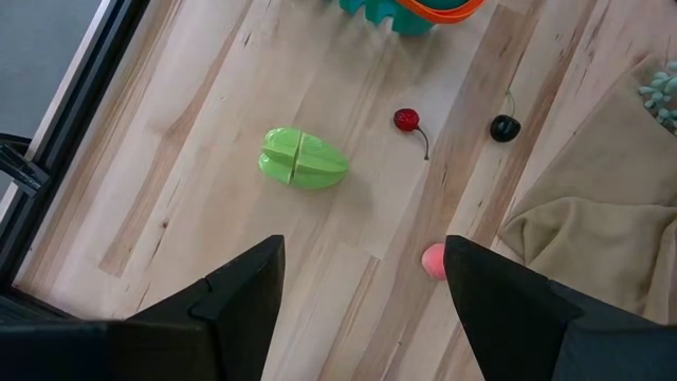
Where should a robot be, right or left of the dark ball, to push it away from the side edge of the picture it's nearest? Right
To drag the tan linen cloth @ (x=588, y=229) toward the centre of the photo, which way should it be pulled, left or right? Left
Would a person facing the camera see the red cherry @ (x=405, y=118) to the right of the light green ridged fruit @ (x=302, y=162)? No
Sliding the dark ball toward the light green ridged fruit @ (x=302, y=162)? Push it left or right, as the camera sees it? Left
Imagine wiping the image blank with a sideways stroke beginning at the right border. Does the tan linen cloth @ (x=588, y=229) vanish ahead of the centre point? Yes
